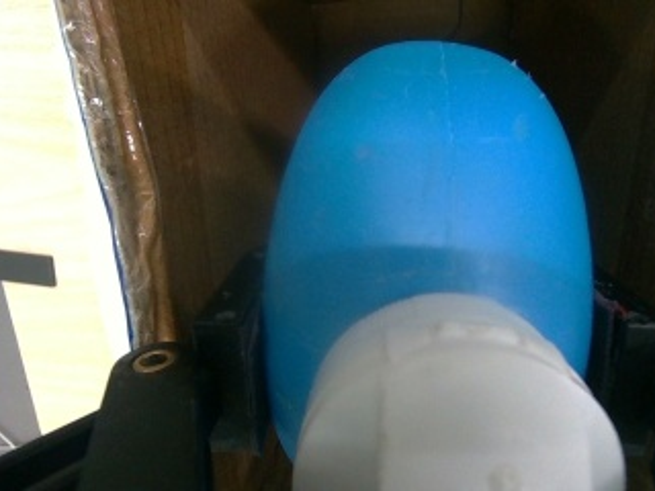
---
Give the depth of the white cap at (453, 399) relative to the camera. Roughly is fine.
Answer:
Looks like 50 mm.
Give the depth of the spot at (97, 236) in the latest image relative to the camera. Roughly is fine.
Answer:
Estimated at 290 mm.
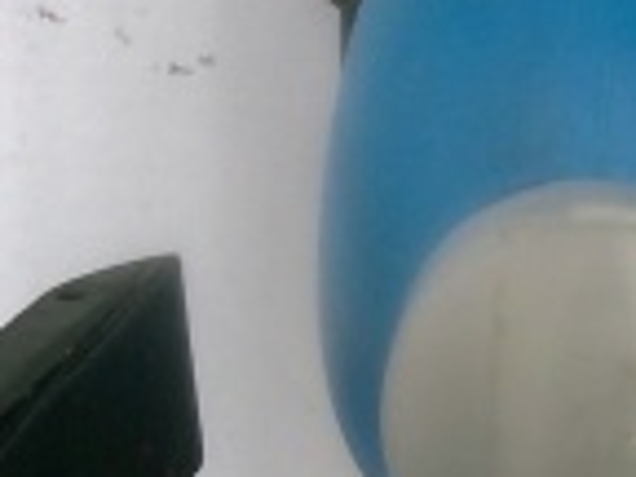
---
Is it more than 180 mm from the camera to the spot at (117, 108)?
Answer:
yes
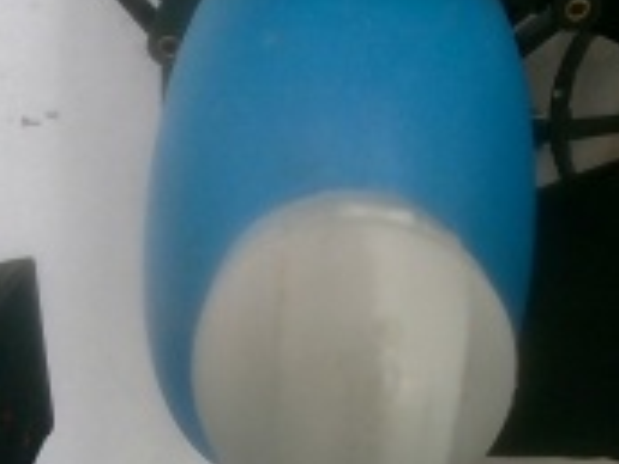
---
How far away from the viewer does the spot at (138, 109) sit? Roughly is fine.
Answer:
It's roughly 333 mm from the lens.
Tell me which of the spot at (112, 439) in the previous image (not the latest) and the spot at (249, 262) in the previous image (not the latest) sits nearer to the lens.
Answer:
I'd say the spot at (112, 439) in the previous image (not the latest).
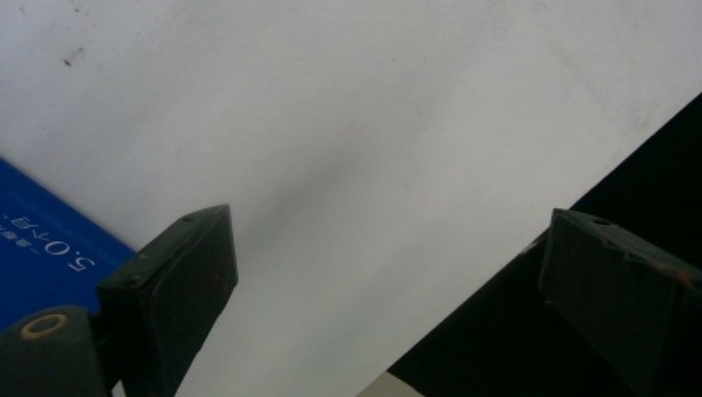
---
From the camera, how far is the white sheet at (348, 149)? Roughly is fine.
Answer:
About 207 mm.
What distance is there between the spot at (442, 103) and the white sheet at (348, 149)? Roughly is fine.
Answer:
The distance is about 62 mm.
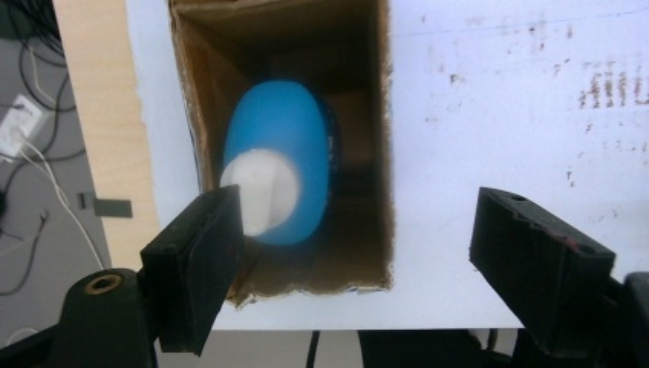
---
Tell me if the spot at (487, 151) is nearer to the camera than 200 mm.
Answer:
no
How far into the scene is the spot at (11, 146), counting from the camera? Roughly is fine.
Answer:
Roughly 1077 mm.
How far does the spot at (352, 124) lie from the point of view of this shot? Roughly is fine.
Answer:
Around 329 mm.
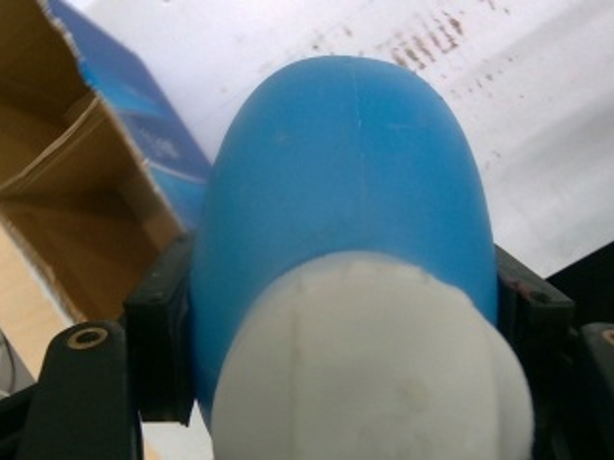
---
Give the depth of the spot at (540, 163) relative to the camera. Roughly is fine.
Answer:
Roughly 400 mm from the viewpoint.
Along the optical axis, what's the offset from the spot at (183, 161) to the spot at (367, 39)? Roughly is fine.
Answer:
Around 71 mm, I think.
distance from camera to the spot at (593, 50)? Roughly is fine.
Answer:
Roughly 387 mm.
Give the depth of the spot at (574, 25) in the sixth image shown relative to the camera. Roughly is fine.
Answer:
385 mm, roughly.
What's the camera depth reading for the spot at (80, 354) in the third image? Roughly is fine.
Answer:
I'd estimate 360 mm.
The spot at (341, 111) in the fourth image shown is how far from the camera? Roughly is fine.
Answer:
The camera is 200 mm from the spot at (341, 111) in the fourth image shown.
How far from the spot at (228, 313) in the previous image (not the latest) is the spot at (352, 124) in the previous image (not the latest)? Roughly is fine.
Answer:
Somewhere around 265 mm.
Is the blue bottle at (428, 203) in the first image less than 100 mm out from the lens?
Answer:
yes
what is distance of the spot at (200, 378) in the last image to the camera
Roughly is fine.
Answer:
Somewhere near 77 mm.
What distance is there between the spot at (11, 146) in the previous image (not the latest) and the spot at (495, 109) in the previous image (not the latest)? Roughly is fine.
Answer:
Around 1411 mm.
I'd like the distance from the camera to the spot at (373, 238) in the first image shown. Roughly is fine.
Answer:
It's roughly 70 mm from the lens.
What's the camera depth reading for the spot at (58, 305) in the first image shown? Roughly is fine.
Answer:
Roughly 314 mm from the viewpoint.
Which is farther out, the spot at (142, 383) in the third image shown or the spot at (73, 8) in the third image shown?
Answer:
The farther one is the spot at (142, 383) in the third image shown.
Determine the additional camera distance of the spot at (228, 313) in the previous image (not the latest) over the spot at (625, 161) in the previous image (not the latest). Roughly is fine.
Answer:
Around 84 mm deeper.
